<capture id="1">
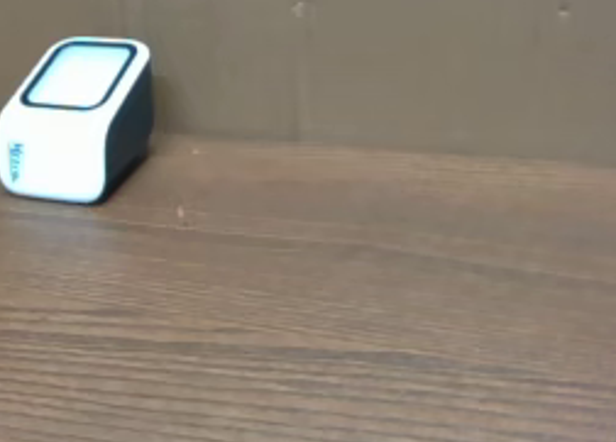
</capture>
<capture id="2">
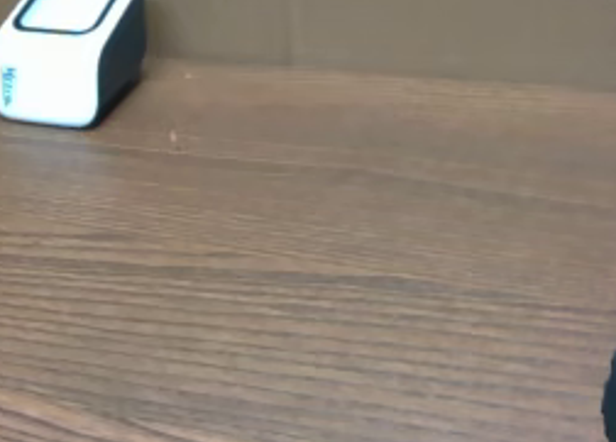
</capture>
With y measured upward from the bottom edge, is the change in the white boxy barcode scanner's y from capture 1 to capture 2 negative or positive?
positive
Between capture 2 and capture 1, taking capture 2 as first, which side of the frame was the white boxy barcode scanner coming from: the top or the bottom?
the top
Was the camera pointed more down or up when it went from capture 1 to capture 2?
down
